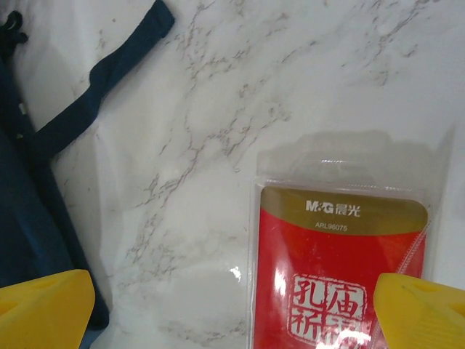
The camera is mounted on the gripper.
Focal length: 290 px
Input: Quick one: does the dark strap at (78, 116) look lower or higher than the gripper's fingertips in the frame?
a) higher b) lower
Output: a
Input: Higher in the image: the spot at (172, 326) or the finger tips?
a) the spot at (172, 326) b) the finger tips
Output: b
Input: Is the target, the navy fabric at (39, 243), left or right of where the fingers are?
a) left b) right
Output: a
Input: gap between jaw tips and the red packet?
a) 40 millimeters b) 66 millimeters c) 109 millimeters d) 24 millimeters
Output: b
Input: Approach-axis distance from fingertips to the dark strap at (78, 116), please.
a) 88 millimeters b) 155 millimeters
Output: b
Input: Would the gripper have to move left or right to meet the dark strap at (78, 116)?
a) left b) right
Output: a
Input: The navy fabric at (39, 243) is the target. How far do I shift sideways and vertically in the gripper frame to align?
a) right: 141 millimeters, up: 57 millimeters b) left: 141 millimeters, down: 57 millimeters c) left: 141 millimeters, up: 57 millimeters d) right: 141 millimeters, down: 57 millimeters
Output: b
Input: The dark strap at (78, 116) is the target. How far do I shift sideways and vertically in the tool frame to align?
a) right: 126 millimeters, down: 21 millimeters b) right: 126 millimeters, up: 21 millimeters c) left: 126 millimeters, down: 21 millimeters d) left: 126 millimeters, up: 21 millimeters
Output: d
